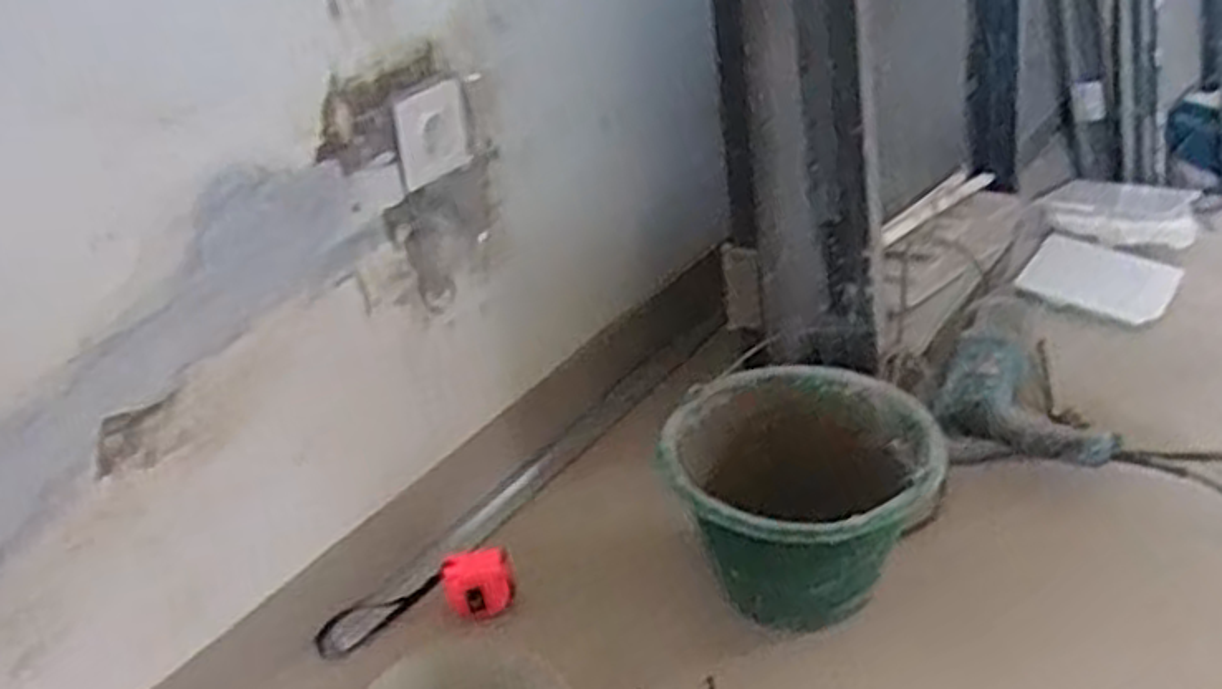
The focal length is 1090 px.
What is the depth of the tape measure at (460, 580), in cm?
111.8
